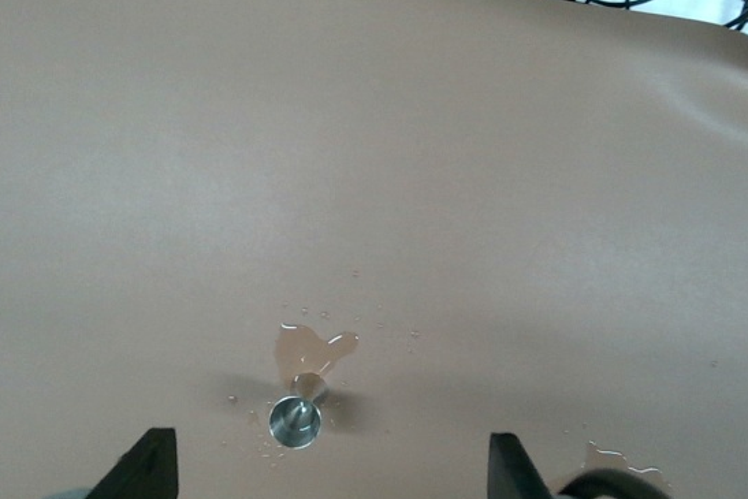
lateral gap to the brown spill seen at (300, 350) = left by 7 cm
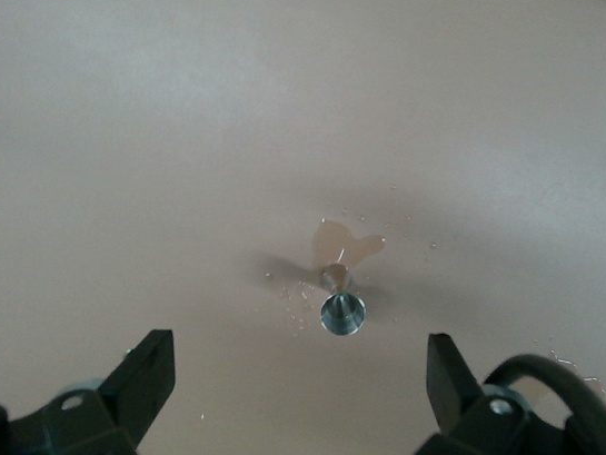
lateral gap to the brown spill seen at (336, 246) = right by 2 cm
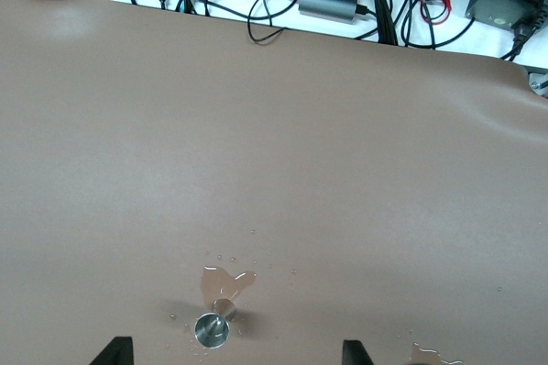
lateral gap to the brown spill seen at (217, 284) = left by 6 cm
